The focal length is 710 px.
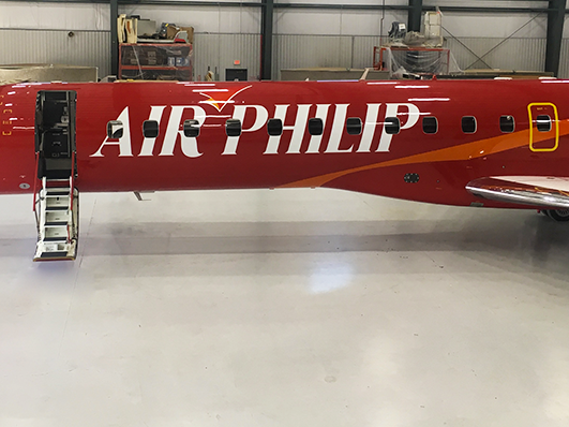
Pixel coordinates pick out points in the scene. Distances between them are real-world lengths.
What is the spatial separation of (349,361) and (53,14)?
66.2 feet

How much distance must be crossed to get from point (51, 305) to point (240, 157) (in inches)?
149

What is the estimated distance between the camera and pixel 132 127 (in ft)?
37.4

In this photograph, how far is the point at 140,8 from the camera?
2484cm

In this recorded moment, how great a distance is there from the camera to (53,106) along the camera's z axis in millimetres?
11342

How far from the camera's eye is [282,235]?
42.4 ft

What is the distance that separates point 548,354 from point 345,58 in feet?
62.7

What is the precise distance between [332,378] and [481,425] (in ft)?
5.36

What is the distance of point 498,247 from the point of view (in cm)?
1248

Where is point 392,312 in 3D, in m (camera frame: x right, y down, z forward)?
(1.44, 1.30, 9.71)

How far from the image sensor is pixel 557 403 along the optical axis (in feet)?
24.9

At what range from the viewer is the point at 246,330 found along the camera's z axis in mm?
9119

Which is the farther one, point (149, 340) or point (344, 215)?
point (344, 215)

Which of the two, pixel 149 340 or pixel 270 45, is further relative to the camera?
pixel 270 45

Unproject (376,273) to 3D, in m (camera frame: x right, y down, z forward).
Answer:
(1.42, 0.90, 11.14)

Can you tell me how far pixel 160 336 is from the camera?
8.92 meters

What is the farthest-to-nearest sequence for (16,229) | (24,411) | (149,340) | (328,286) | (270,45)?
(270,45) > (16,229) > (328,286) > (149,340) > (24,411)

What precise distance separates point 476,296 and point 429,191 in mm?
2435

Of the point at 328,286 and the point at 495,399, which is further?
the point at 328,286

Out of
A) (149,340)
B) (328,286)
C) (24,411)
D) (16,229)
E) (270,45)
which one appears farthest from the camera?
(270,45)

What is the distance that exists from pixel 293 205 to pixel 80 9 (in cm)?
1369

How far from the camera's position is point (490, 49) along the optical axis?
1059 inches

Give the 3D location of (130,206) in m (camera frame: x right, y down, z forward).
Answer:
(-3.18, -0.16, 14.75)
